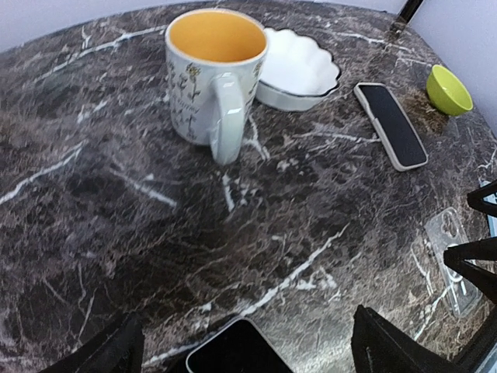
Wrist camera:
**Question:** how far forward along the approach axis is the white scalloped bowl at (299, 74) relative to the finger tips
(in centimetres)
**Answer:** Approximately 32.2 cm.

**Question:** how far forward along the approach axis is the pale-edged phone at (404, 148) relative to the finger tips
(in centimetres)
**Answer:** Approximately 26.2 cm.

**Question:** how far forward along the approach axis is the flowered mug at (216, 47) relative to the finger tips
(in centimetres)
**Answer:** Approximately 21.5 cm.

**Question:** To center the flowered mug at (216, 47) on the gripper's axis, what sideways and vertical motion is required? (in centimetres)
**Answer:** Left: 3.0 cm, then up: 11.8 cm.

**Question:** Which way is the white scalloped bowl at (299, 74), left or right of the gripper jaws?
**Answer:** Right.

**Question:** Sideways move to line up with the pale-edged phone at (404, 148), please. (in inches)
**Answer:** Right: 8.9 in.

